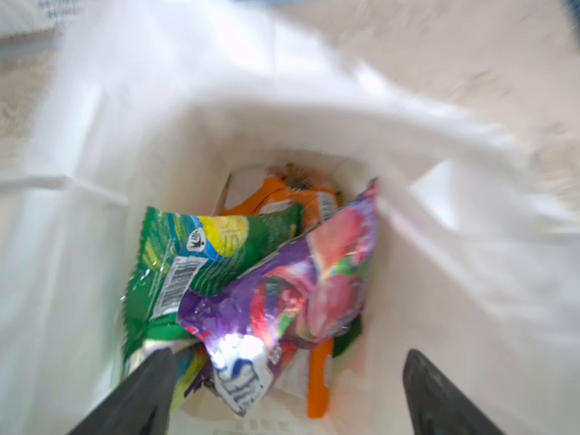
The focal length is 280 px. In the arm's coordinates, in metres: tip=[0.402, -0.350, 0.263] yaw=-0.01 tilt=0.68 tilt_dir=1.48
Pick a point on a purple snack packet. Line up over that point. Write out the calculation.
Purple snack packet: at (297, 296)
Spot straight below the gripper: (277, 336)
Gap right in the image ≈ 0.012 m
Gap up in the image ≈ 0.017 m
Image right, in the arm's axes = (cos(yaw), sin(yaw)) = (cos(-0.01), sin(-0.01)) = (1.000, -0.010)
Image up, in the arm's axes = (-sin(yaw), cos(yaw)) = (0.010, 1.000)
Move = gap right × image right + gap up × image up = 0.012 × (1.000, -0.010) + 0.017 × (0.010, 1.000) = (0.012, 0.017) m
New position = tip + move = (0.402, -0.350) + (0.012, 0.017) = (0.414, -0.333) m
Distance to move = √(0.012² + 0.017²) = 0.021 m
Already lined up (within 0.02 m)? 0.021 ≥ 0.02, so no
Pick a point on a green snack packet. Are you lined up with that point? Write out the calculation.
Green snack packet: at (197, 251)
Spot straight below the gripper: (277, 336)
Gap right in the image ≈ -0.038 m
Gap up in the image ≈ 0.039 m
Image right, in the arm's axes = (cos(yaw), sin(yaw)) = (cos(-0.01), sin(-0.01)) = (1.000, -0.010)
Image up, in the arm's axes = (-sin(yaw), cos(yaw)) = (0.010, 1.000)
Move = gap right × image right + gap up × image up = -0.038 × (1.000, -0.010) + 0.039 × (0.010, 1.000) = (-0.038, 0.039) m
New position = tip + move = (0.402, -0.350) + (-0.038, 0.039) = (0.364, -0.311) m
Distance to move = √((-0.038)² + 0.039²) = 0.054 m
Lined up (within 0.02 m)? 0.054 ≥ 0.02, so no
